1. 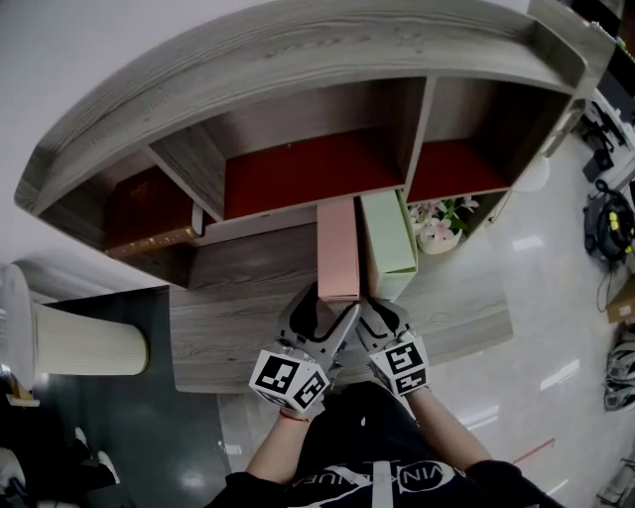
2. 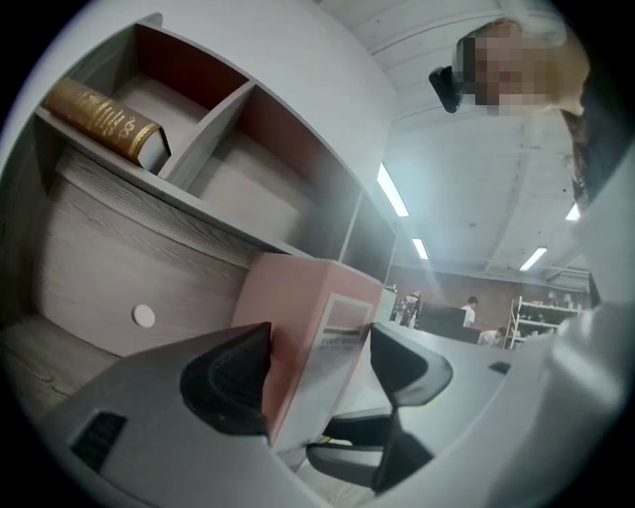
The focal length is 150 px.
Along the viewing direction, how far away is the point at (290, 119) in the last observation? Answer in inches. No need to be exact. Approximately 8 inches
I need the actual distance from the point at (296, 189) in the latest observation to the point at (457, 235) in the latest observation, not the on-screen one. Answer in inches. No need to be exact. Approximately 145 inches
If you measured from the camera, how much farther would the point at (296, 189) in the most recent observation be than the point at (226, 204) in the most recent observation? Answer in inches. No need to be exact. Approximately 4 inches
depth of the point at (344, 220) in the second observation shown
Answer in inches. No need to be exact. Approximately 13 inches
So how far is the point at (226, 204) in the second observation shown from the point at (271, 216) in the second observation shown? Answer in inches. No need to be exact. Approximately 4 inches
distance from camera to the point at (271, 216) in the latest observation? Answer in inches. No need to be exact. Approximately 13 inches
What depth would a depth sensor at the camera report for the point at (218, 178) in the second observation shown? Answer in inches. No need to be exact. Approximately 10 inches
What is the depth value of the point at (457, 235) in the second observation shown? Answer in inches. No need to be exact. Approximately 99 inches
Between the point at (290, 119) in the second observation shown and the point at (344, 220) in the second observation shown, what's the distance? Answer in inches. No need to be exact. Approximately 9 inches
